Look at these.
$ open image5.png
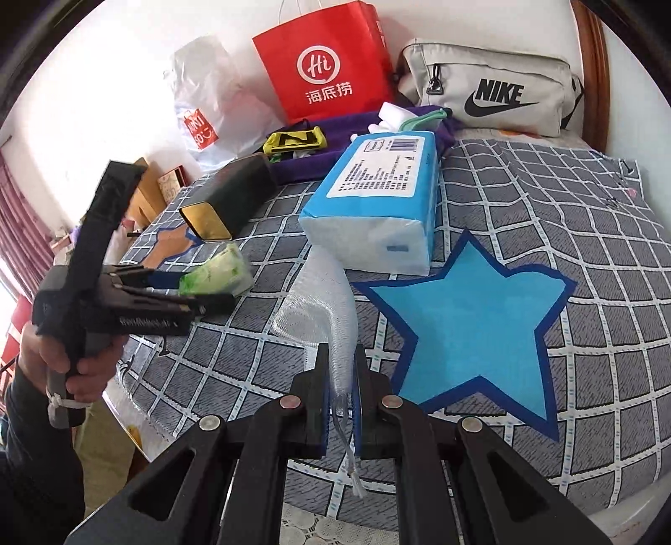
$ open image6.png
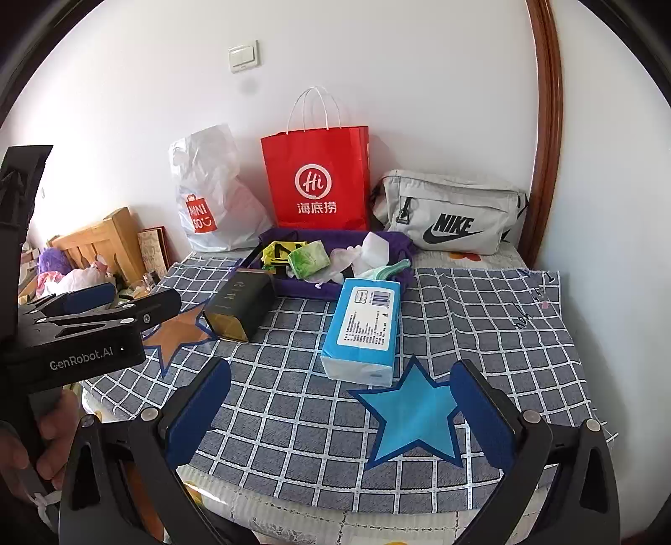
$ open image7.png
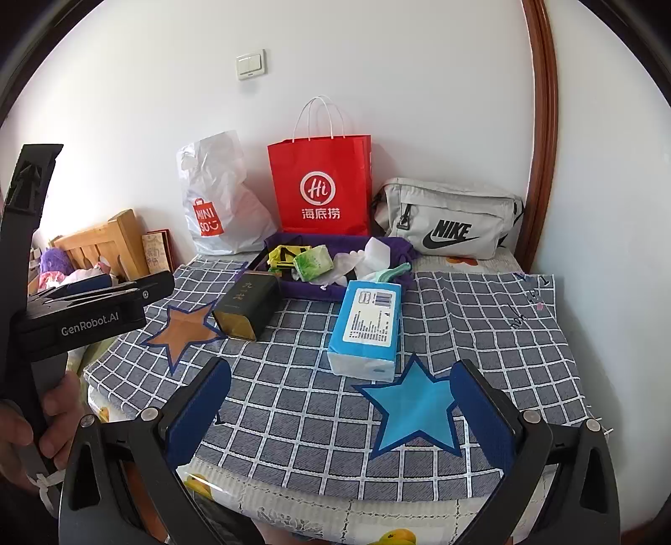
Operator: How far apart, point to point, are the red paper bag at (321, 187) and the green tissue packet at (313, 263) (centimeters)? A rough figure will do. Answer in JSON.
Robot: {"answer_cm": 19}
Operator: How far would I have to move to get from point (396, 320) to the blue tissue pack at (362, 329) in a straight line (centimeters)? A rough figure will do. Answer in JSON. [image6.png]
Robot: {"answer_cm": 5}
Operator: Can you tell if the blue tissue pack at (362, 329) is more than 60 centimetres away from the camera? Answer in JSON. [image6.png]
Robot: {"answer": false}
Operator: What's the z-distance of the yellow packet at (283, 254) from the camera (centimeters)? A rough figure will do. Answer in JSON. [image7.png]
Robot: {"answer_cm": 57}
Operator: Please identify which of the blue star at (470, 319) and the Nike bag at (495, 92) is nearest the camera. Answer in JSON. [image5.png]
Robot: {"answer": "blue star"}
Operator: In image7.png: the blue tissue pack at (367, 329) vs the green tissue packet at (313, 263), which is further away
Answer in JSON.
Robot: {"answer": "green tissue packet"}
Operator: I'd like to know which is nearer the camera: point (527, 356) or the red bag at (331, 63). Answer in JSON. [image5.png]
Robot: {"answer": "point (527, 356)"}
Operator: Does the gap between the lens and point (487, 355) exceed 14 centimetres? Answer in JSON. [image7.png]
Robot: {"answer": true}
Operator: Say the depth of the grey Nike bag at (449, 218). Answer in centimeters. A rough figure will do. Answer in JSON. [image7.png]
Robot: {"answer_cm": 55}
